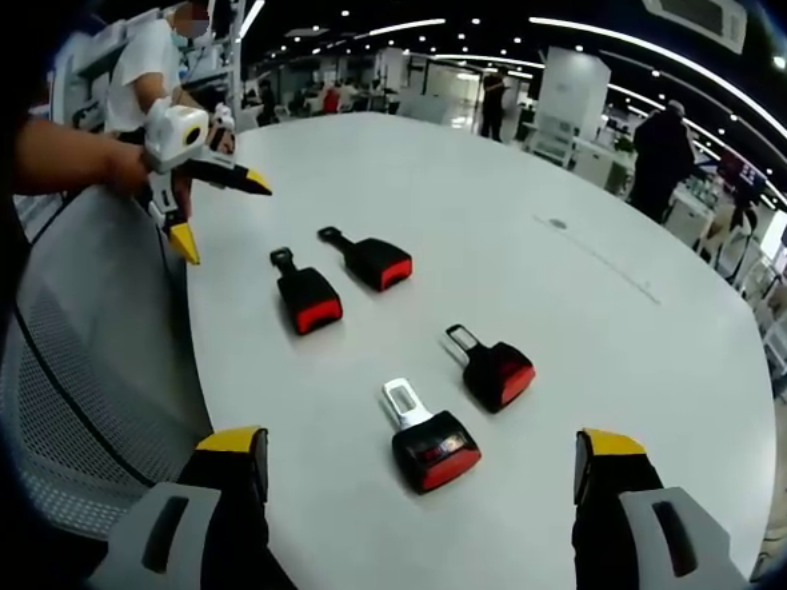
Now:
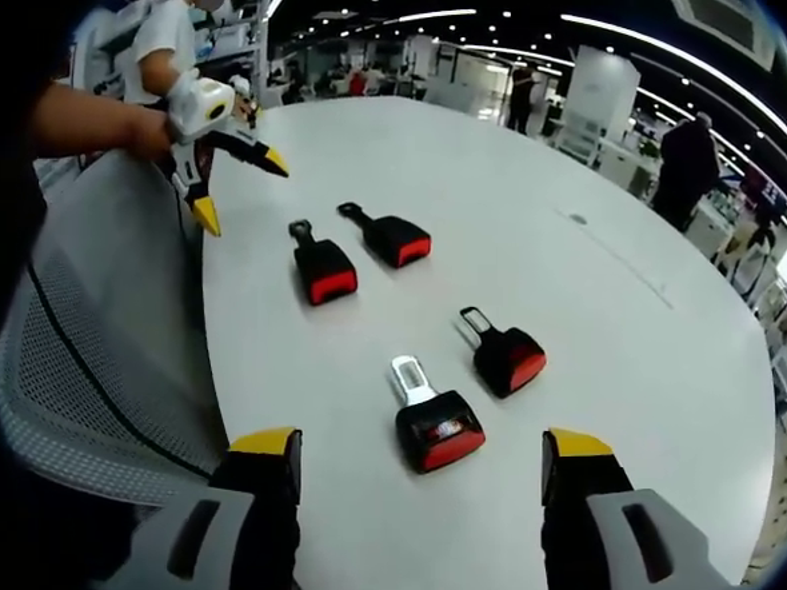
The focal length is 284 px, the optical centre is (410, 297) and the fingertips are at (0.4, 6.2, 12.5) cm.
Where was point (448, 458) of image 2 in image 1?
[446, 477]
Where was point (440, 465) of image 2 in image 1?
[439, 484]
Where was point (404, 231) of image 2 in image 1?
[385, 253]
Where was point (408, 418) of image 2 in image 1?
[404, 441]
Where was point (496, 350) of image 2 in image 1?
[485, 366]
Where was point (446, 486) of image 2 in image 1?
[445, 505]
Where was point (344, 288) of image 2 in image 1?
[330, 317]
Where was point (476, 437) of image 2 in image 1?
[472, 454]
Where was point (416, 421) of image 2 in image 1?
[411, 444]
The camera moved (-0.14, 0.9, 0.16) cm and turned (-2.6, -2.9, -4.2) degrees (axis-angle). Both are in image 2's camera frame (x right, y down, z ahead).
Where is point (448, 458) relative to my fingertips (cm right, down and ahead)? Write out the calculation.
In image 1: (446, 477)
Lens distortion: too large to triangulate
Depth: about 16.6 cm
Right of the camera: about 2.5 cm
Down from the camera: about 10.7 cm
Offset = (right, down, depth) - fingertips = (2.5, 10.7, 16.6) - (0.4, 6.2, 12.5) = (2.1, 4.5, 4.1) cm
If I closed now, would that point be between the fingertips? no
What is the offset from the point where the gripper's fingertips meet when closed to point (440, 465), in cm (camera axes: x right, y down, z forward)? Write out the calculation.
In image 1: (439, 484)
Lens distortion: too large to triangulate
Depth: about 16.9 cm
Right of the camera: about 2.1 cm
Down from the camera: about 11.5 cm
Offset = (right, down, depth) - fingertips = (2.1, 11.5, 16.9) - (0.4, 6.2, 12.5) = (1.7, 5.3, 4.4) cm
If I closed now, would that point be between the fingertips? no
